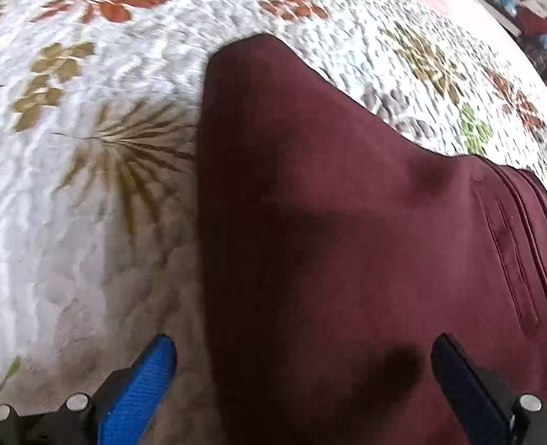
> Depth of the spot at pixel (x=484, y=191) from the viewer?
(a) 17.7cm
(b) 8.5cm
(a) 17.7cm
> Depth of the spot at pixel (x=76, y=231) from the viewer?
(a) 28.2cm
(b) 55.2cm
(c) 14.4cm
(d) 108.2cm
(c) 14.4cm
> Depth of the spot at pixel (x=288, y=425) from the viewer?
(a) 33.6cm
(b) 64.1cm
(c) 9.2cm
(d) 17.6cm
(c) 9.2cm
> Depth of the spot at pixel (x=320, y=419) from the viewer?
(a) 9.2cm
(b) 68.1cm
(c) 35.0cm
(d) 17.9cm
(a) 9.2cm
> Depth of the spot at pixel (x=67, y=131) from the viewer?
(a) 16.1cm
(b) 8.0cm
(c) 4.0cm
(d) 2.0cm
(a) 16.1cm
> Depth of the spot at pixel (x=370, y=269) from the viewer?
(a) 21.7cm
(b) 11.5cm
(b) 11.5cm
